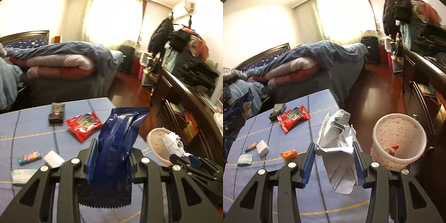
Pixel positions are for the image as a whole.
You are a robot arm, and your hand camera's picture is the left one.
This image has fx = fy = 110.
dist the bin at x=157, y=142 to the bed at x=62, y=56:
80.4 centimetres
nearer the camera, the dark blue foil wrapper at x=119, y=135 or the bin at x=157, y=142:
The dark blue foil wrapper
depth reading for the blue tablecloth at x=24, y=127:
28.3 centimetres
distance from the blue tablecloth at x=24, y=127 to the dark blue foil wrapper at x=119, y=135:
37.3 centimetres
